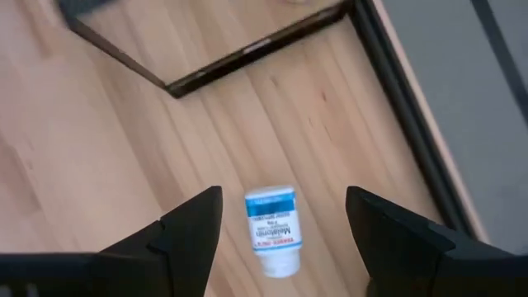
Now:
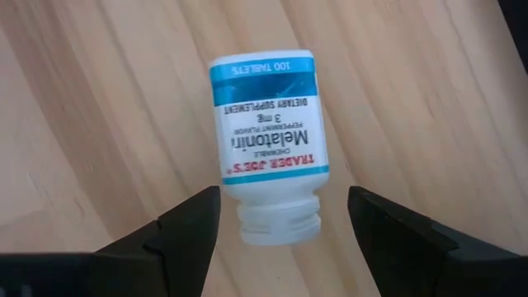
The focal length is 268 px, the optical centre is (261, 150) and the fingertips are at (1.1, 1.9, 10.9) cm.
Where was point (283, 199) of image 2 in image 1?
[280, 257]
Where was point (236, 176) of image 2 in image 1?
[259, 248]
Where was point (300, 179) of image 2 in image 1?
[287, 249]
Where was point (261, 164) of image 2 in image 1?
[269, 242]
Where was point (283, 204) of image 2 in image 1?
[281, 259]
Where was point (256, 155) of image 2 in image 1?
[267, 239]
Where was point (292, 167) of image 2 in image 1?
[283, 243]
